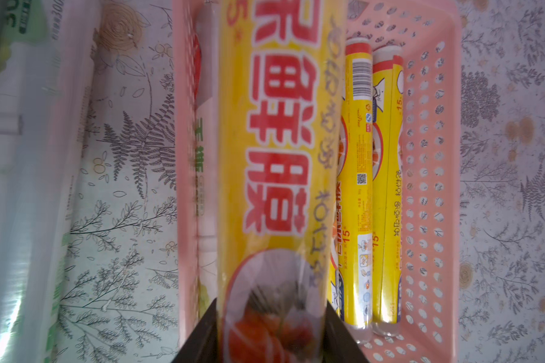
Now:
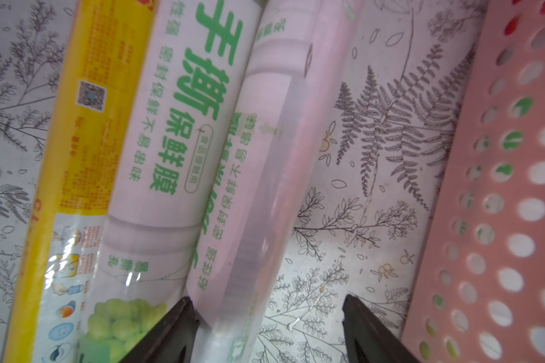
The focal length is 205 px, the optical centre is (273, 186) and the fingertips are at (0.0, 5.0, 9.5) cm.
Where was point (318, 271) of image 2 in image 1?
[118, 260]
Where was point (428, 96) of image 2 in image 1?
[172, 126]
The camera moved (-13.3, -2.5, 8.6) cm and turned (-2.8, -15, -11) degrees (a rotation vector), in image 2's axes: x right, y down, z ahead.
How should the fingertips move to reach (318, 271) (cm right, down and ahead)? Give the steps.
In image 1: (118, 260)
Lens distortion: small
With the camera's turn undone = (118, 260) rotated by (2.8, 15, 11) degrees = (183, 218)
Shift in x = 183 - 318 = -135 px
Pixels from centre = 183 - 273 = -90 px
Depth = (focal length · move right - pixels from centre · move ahead) / shift = (205 · (-13.3) - (-90) · 8.6) / (-135) = (-2726.5 - (-774)) / (-135) = -1952.5 / (-135) = 14.5 cm
Right of the camera ≈ 3.2 cm
Down from the camera ≈ 5.7 cm
From the fingertips = (right, down, depth) - fingertips = (3.2, 5.7, 14.5) - (0.0, 5.0, 9.5) = (3.2, 0.7, 5.0) cm
Would the fingertips close on that exact spot? no
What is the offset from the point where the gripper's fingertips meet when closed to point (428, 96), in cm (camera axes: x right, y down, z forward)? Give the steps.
In image 1: (172, 126)
Lens distortion: small
With the camera's turn undone = (172, 126) rotated by (2.8, 15, 11) degrees = (244, 108)
Shift in x = 244 - 428 = -184 px
Pixels from centre = 244 - 273 = -29 px
Depth = (focal length · move right - pixels from centre · move ahead) / shift = (205 · (-13.3) - (-29) · 8.6) / (-184) = (-2726.5 - (-249.4)) / (-184) = -2477.1 / (-184) = 13.5 cm
Right of the camera ≈ 10.2 cm
Down from the camera ≈ -5.6 cm
From the fingertips = (right, down, depth) - fingertips = (10.2, -5.6, 13.5) - (0.0, 5.0, 9.5) = (10.2, -10.6, 4.0) cm
Would the fingertips close on that exact spot? no
